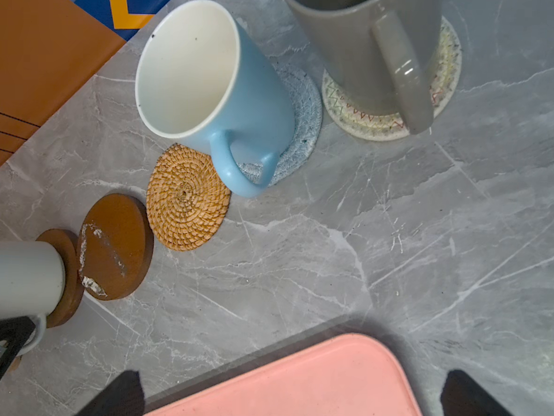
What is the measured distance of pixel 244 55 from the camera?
7.21 inches

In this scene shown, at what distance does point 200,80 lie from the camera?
9.50 inches

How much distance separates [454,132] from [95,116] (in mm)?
418

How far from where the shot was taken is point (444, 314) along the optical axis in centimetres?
20.8

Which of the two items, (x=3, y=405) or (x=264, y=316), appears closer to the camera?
(x=264, y=316)

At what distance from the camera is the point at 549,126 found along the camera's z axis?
0.635 feet

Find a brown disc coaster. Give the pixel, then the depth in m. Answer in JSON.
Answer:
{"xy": [71, 267], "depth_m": 0.382}

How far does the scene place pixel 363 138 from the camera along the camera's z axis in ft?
0.806

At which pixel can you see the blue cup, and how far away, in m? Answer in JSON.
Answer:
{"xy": [208, 80], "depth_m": 0.245}

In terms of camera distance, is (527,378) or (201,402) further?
(201,402)

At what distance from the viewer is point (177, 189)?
33.0cm

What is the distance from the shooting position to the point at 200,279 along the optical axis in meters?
0.308

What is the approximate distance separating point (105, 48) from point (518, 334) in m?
0.537

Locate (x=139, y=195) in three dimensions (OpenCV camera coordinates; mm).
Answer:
(-153, -13, 363)

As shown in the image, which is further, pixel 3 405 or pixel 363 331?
pixel 3 405

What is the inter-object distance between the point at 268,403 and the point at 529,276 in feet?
0.683

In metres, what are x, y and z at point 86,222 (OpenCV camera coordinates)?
(-0.219, 0.015, 0.380)

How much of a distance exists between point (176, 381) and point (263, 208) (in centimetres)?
17.5

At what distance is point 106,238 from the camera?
36.0cm
